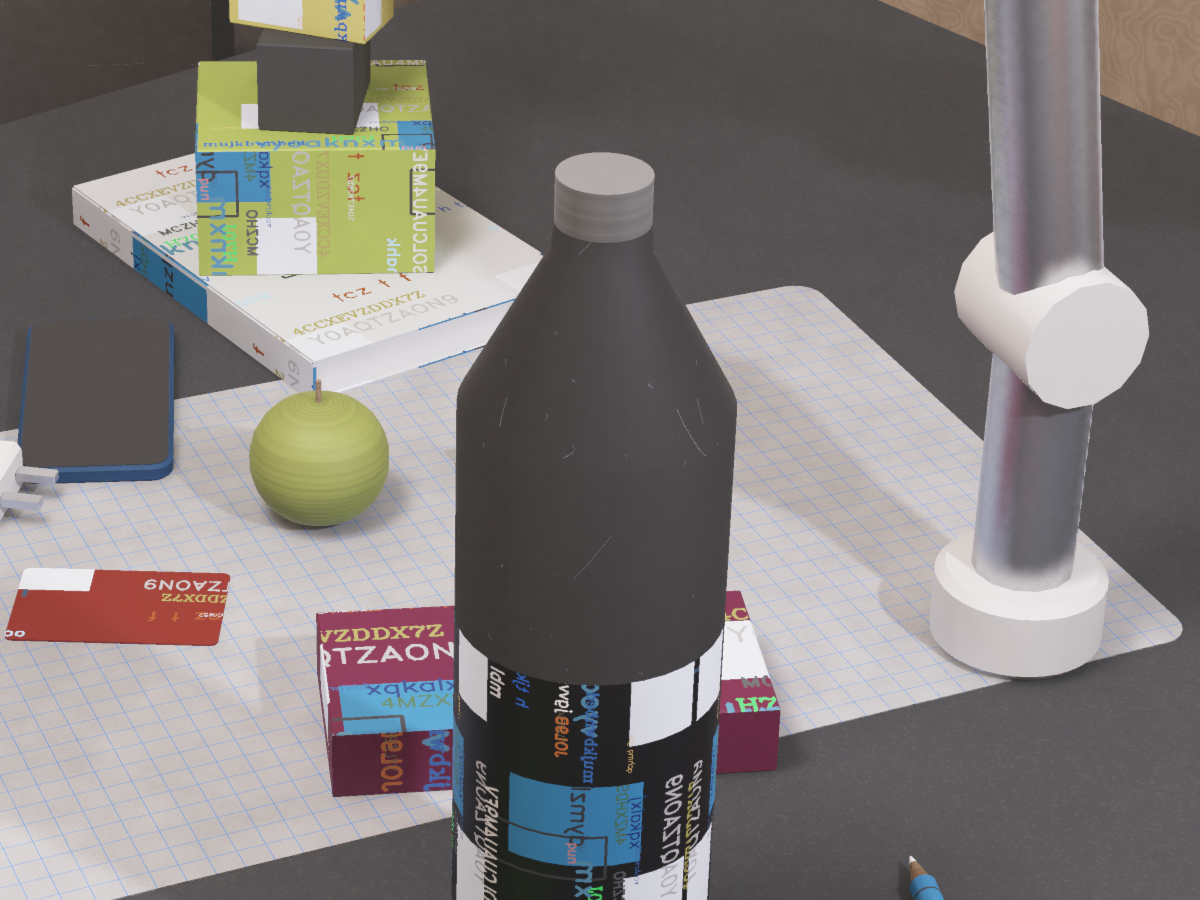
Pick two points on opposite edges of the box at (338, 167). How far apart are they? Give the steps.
Real size ≈ 11.1 cm
Endpoints: (196, 168), (434, 167)
Apparent size = √((434 - 196)² + (168 - 167)²) = 238 px
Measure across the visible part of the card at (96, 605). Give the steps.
Real size ≈ 8.6 cm
Endpoints: (14, 604), (224, 609)
Apparent size = √((224 - 14)² + (609 - 604)²) = 210 px
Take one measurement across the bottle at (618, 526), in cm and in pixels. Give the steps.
Real size ≈ 8.6 cm
Endpoints: (455, 525), (729, 528)
Apparent size = √((729 - 455)² + (528 - 525)²) = 274 px
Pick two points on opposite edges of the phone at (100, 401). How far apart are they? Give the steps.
Real size ≈ 6.8 cm
Endpoints: (21, 401), (173, 401)
Apparent size = 173 - 21 = 152 px
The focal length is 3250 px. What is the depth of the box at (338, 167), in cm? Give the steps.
Depth = focal length × real size / apparent size = 3250 × 11.1 / 238 = 151.6 cm
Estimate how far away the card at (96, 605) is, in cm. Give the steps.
Depth = focal length × real size / apparent size = 3250 × 8.6 / 210 = 133.1 cm
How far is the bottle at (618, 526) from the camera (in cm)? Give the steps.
Depth = focal length × real size / apparent size = 3250 × 8.6 / 274 = 102.0 cm
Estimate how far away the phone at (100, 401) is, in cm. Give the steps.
Depth = focal length × real size / apparent size = 3250 × 6.8 / 152 = 145.4 cm
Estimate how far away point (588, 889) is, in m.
1.059
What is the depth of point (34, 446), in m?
1.427
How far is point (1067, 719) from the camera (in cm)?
128.4
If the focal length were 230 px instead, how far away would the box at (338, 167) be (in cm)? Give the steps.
Depth = focal length × real size / apparent size = 230 × 11.1 / 238 = 10.7 cm
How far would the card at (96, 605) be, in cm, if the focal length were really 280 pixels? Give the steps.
Depth = focal length × real size / apparent size = 280 × 8.6 / 210 = 11.5 cm
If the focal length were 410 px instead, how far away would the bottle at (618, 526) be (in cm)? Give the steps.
Depth = focal length × real size / apparent size = 410 × 8.6 / 274 = 12.9 cm
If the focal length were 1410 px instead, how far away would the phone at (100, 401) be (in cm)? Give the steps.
Depth = focal length × real size / apparent size = 1410 × 6.8 / 152 = 63.1 cm
